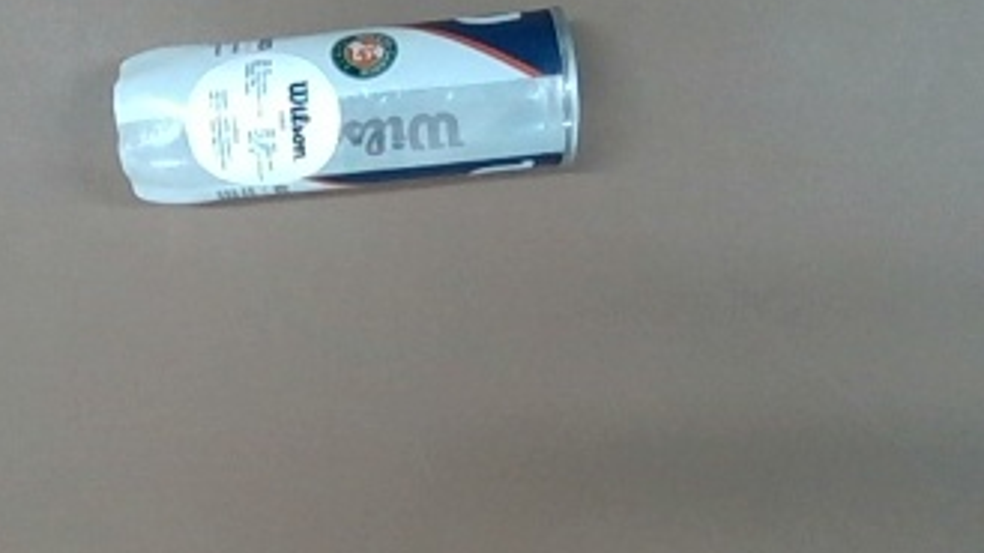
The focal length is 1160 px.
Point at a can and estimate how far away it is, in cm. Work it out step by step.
Position in the image: (459, 94)
Endpoints: (116, 132), (575, 85)
Size in the image = √((575 - 116)² + (132 - 85)²) = 461 px
Actual size ≈ 20.9 cm
Distance = focal length × actual size / size in the image = 1160 × 20.9 / 461 = 52.6 cm
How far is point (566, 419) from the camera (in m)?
0.61
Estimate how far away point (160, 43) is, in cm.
59.1
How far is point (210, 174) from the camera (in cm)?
54.0
